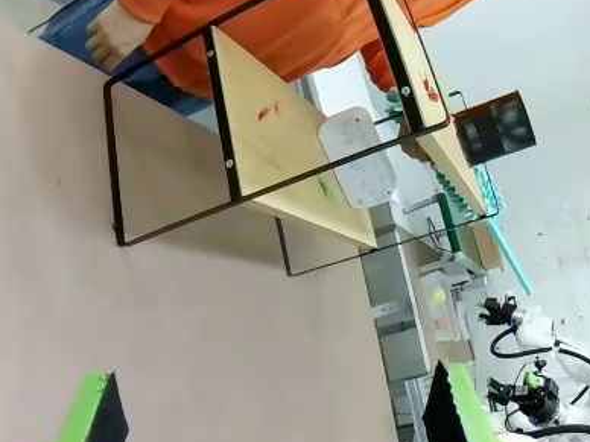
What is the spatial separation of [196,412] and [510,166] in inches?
110.08

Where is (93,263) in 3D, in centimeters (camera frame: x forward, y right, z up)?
(50.6, -19.5, -4.0)

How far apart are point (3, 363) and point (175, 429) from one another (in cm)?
21.3

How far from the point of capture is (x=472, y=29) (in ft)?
7.654

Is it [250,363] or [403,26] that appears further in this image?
[250,363]

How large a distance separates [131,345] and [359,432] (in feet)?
1.911

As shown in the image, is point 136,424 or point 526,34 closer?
point 136,424

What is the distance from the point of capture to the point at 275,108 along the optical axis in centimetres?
63.2

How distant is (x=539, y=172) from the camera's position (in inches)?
113.38

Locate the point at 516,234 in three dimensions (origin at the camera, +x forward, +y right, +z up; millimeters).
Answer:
(2818, 1201, -65)

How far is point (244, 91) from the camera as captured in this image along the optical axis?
0.567 m

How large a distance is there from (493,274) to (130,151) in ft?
8.049

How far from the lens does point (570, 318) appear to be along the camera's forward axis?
253.5 cm

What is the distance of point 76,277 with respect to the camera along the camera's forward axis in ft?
1.573

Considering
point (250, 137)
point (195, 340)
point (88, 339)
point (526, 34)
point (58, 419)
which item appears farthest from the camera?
point (526, 34)

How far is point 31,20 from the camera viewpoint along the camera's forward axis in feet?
4.903

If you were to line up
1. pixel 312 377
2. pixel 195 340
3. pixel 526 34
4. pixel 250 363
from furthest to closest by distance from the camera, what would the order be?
1. pixel 526 34
2. pixel 312 377
3. pixel 250 363
4. pixel 195 340

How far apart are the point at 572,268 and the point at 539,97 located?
944 mm

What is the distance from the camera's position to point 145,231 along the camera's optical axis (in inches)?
23.51

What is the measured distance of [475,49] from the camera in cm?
244.8

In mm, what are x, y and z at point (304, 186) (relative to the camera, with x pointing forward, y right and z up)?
(637, 12, 41)

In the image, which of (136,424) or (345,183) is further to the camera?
(345,183)

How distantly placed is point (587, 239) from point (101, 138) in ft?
8.895
